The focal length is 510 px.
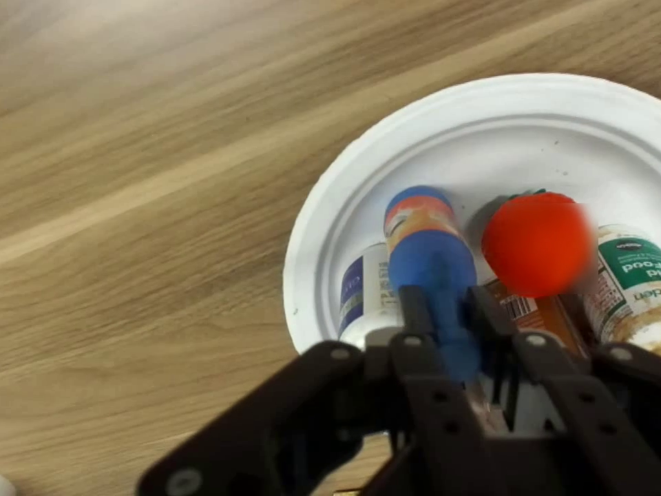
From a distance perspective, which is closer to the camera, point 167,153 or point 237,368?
point 167,153

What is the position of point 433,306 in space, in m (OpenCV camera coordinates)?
(0.034, 0.019, 0.163)

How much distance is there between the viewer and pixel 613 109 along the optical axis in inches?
7.64

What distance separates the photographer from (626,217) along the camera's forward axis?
23.0 cm

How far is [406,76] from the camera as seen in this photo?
21.4cm

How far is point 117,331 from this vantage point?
30.8cm

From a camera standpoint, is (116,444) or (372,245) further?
(116,444)

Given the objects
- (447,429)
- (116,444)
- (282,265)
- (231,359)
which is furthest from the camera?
(116,444)

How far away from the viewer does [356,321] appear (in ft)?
0.678

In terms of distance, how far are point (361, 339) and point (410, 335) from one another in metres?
0.071

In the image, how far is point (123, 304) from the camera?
0.973ft

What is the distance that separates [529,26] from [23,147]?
0.239 m

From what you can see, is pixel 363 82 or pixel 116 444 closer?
pixel 363 82

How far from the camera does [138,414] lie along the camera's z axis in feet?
1.126

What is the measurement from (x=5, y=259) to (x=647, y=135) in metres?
0.326

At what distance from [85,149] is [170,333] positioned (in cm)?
11.4

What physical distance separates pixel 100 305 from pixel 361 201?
0.559 ft

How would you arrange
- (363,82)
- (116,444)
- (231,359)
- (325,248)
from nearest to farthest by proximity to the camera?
(363,82) → (325,248) → (231,359) → (116,444)

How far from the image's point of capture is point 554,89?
193 mm

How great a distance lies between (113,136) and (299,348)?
13.9 cm

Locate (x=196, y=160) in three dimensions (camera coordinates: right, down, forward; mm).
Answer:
(-64, -42, 246)

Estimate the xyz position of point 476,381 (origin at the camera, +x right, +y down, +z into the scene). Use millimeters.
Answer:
(43, 39, 147)

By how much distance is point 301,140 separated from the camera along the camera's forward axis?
234mm
